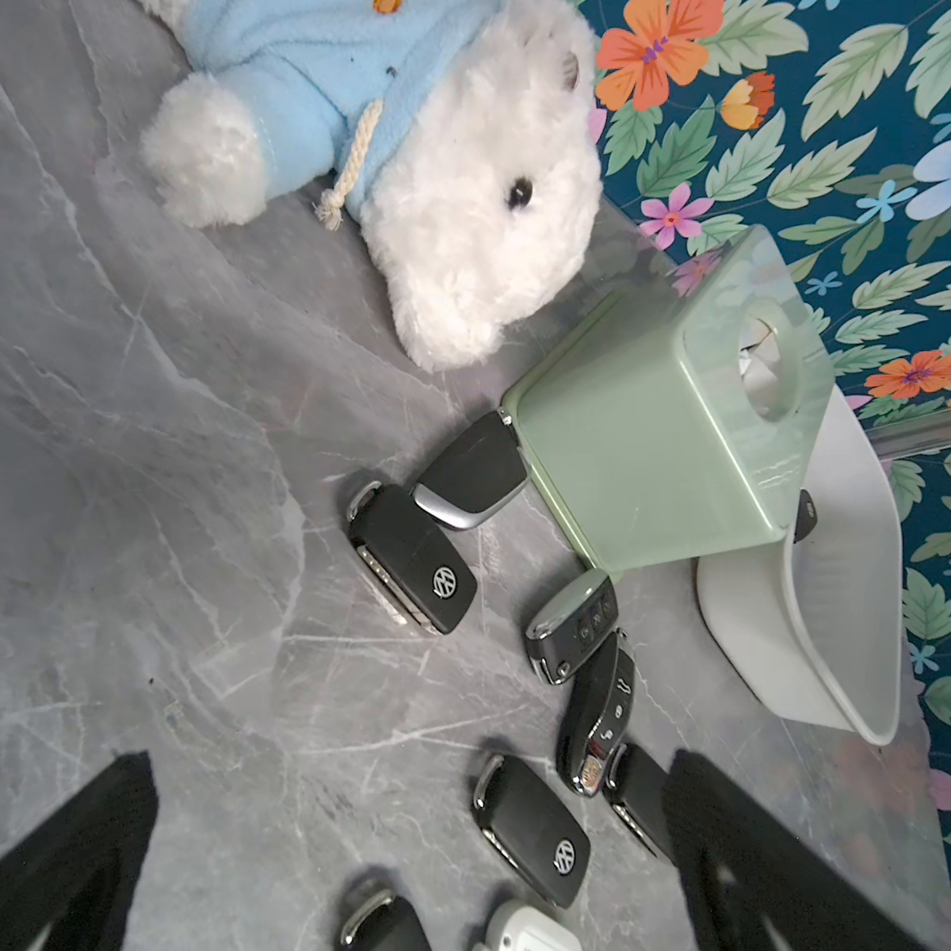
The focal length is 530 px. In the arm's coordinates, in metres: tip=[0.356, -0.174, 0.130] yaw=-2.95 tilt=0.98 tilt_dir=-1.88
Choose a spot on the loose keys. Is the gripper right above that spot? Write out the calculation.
Loose keys: pixel (407, 570)
Where the gripper would land: (227, 734)
Gap right in the image ≈ 0.062 m
Gap up in the image ≈ 0.056 m
Image right, in the arm's axes = (cos(yaw), sin(yaw)) = (cos(-2.95), sin(-2.95)) = (-0.982, -0.190)
Image up, in the arm's axes = (-sin(yaw), cos(yaw)) = (0.190, -0.982)
Move = gap right × image right + gap up × image up = 0.062 × (-0.982, -0.190) + 0.056 × (0.190, -0.982) = (-0.050, -0.067) m
New position = tip + move = (0.356, -0.174) + (-0.050, -0.067) = (0.306, -0.241) m
Distance to move = √((-0.050)² + (-0.067)²) = 0.084 m
Lined up (within 0.02 m)? 0.084 ≥ 0.02, so no
